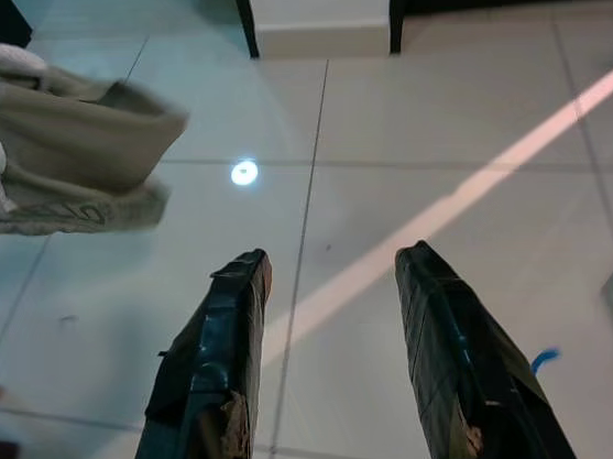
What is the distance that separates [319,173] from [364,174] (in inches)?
3.71

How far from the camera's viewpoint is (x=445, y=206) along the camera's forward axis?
2.888 ft

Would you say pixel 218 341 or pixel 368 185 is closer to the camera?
pixel 218 341

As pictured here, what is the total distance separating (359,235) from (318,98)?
0.374 metres

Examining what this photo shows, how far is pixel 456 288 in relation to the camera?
0.083m

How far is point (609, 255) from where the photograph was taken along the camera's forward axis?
804mm

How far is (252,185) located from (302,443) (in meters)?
0.502

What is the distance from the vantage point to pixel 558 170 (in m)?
0.891

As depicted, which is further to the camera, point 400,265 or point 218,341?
point 400,265

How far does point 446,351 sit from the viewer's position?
0.073 metres

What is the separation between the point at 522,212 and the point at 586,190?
0.130 metres

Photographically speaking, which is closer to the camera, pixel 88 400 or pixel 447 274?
pixel 447 274

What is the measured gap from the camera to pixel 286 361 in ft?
2.531

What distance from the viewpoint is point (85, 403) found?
2.594 ft

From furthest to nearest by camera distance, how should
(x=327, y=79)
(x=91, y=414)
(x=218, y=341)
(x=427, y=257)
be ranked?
(x=327, y=79) → (x=91, y=414) → (x=427, y=257) → (x=218, y=341)

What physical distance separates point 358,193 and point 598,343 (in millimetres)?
474

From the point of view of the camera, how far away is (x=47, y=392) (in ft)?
2.632

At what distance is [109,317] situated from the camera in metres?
0.845

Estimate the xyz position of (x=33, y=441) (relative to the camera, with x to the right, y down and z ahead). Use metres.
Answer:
(-0.474, 0.369, 0.777)

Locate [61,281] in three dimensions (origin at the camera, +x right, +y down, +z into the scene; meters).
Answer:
(-0.496, 0.105, 0.895)

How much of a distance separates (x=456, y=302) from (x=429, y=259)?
0.017 meters

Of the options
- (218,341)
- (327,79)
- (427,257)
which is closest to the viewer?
(218,341)

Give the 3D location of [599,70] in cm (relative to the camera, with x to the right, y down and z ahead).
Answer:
(64.4, -35.0, 99.8)
